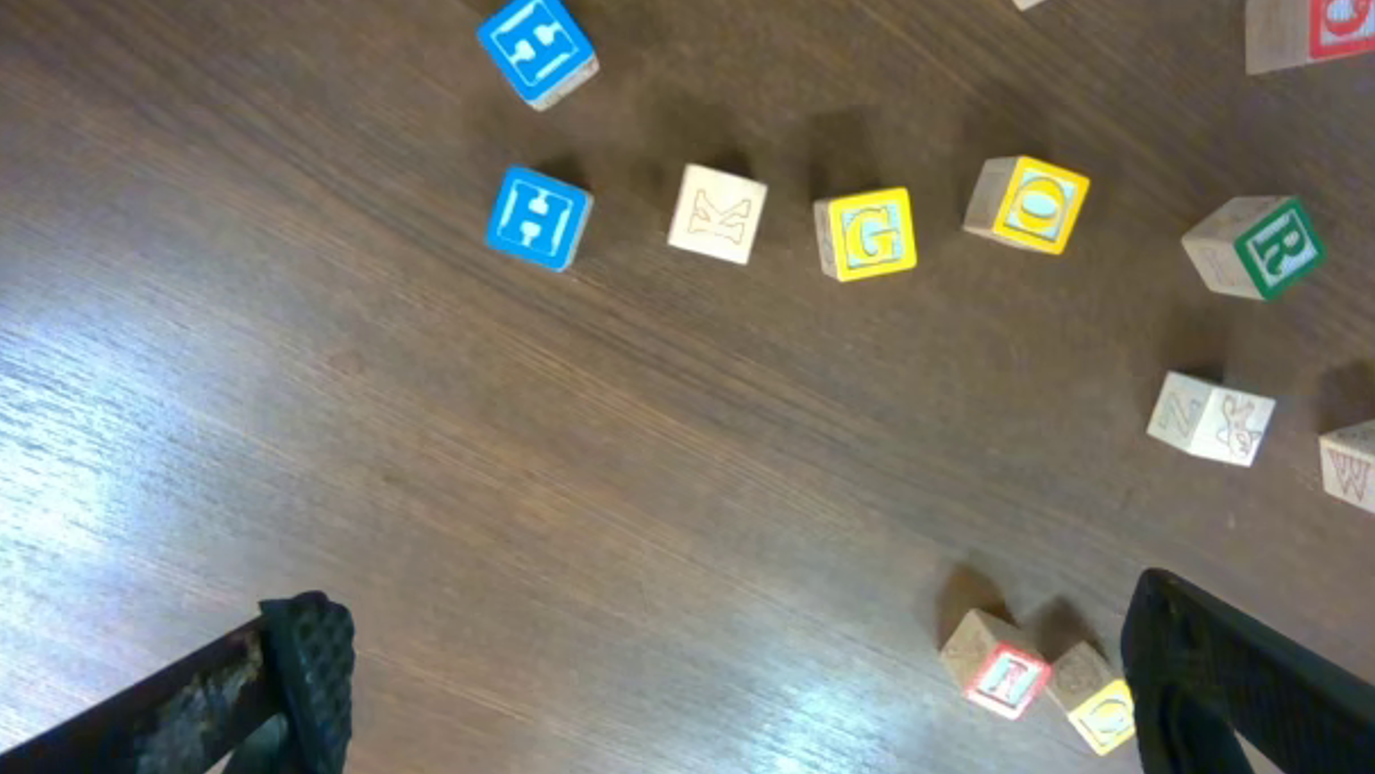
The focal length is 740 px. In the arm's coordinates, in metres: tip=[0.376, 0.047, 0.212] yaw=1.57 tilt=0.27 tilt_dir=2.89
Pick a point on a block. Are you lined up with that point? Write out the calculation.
Block: pixel (536, 41)
Spot straight below the gripper: (677, 346)
Gap right in the picture ≈ -0.050 m
Gap up in the picture ≈ 0.112 m
Picture right, in the arm's axes = (cos(yaw), sin(yaw)) = (cos(1.57), sin(1.57)) = (0.001, 1.000)
Picture up, in the arm's axes = (-sin(yaw), cos(yaw)) = (-1.000, 0.001)
Move = gap right * picture right + gap up * picture up = -0.050 * (0.001, 1.000) + 0.112 * (-1.000, 0.001) = (-0.112, -0.050) m
New position = tip + move = (0.376, 0.047) + (-0.112, -0.050) = (0.264, -0.003) m
Length of the move = sqrt((-0.112)^2 + (-0.050)^2) = 0.123 m
Lined up (within 0.02 m)? 0.123 >= 0.02, so no
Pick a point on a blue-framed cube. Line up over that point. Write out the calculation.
Blue-framed cube: pixel (545, 207)
Spot straight below the gripper: (677, 346)
Gap right in the picture ≈ -0.049 m
Gap up in the picture ≈ 0.056 m
Picture right, in the arm's axes = (cos(yaw), sin(yaw)) = (cos(1.57), sin(1.57)) = (0.001, 1.000)
Picture up, in the arm's axes = (-sin(yaw), cos(yaw)) = (-1.000, 0.001)
Move = gap right * picture right + gap up * picture up = -0.049 * (0.001, 1.000) + 0.056 * (-1.000, 0.001) = (-0.056, -0.049) m
New position = tip + move = (0.376, 0.047) + (-0.056, -0.049) = (0.320, -0.002) m
Length of the move = sqrt((-0.056)^2 + (-0.049)^2) = 0.074 m
Lined up before moving (within 0.02 m)? 0.074 >= 0.02, so no
